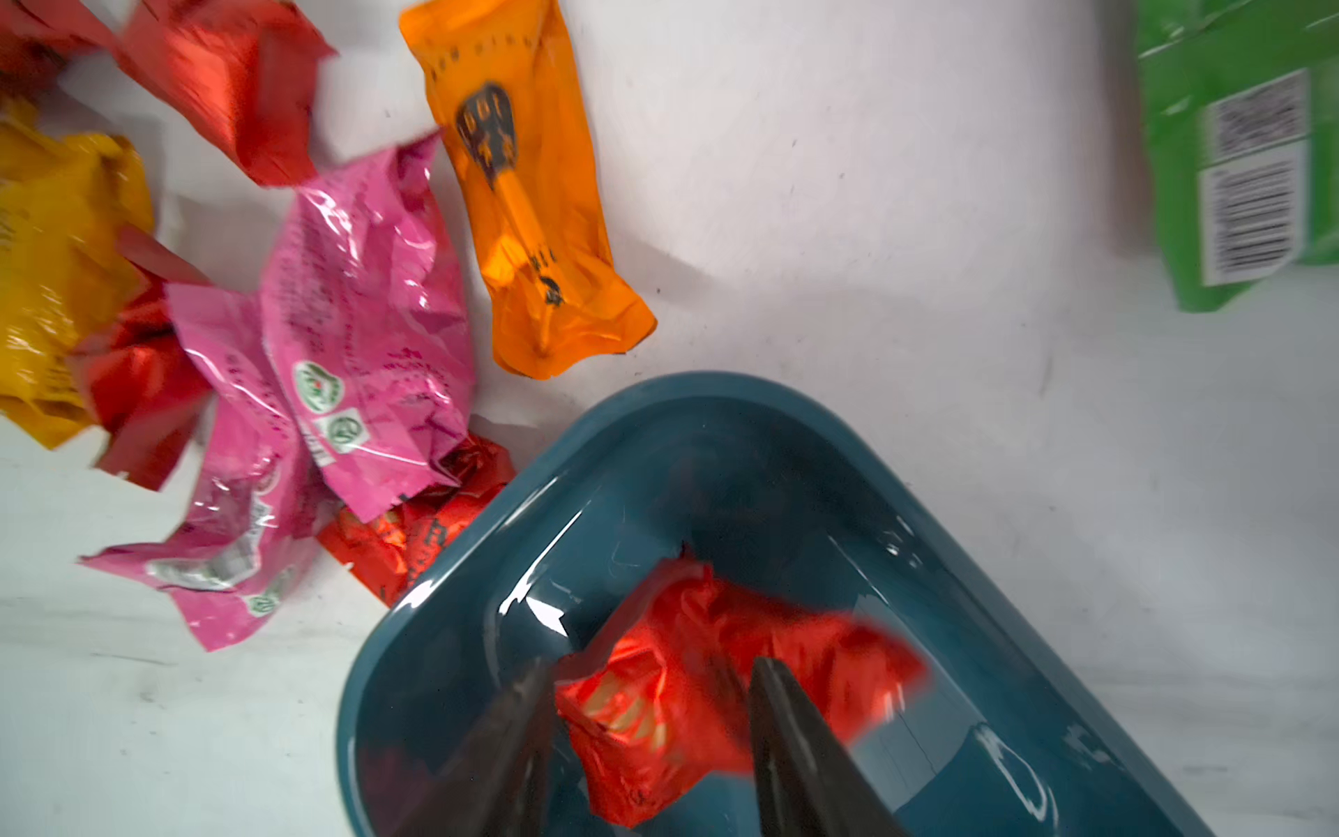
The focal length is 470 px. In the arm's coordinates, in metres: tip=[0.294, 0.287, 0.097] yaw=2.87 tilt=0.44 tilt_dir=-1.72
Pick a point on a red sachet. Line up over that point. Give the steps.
Red sachet: at (653, 690)
Spot straight below the gripper: (671, 562)
Error right in the image ≈ -0.002 m
Error up in the image ≈ -0.006 m
Image right, in the arm's axes = (cos(yaw), sin(yaw)) = (cos(2.87), sin(2.87)) = (-0.963, 0.268)
Image up, in the arm's axes = (-sin(yaw), cos(yaw)) = (-0.268, -0.963)
Move = error right × image right + error up × image up = -0.002 × (-0.963, 0.268) + (-0.006) × (-0.268, -0.963) = (0.004, 0.005) m
Goal = tip + move = (0.294, 0.287) + (0.004, 0.005) = (0.298, 0.292) m
Distance to move = √(0.004² + 0.005²) = 0.006 m
Already lined up (within 0.02 m)? 0.006 < 0.02, so yes
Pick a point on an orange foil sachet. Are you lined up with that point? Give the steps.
Orange foil sachet: at (392, 547)
Spot straight below the gripper: (671, 562)
Error right in the image ≈ -0.094 m
Error up in the image ≈ 0.008 m
Image right, in the arm's axes = (cos(yaw), sin(yaw)) = (cos(2.87), sin(2.87)) = (-0.963, 0.268)
Image up, in the arm's axes = (-sin(yaw), cos(yaw)) = (-0.268, -0.963)
Move = error right × image right + error up × image up = -0.094 × (-0.963, 0.268) + 0.008 × (-0.268, -0.963) = (0.088, -0.033) m
Goal = tip + move = (0.294, 0.287) + (0.088, -0.033) = (0.382, 0.254) m
Distance to move = √(0.088² + (-0.033)²) = 0.094 m
Lined up (within 0.02 m)? 0.094 ≥ 0.02, so no
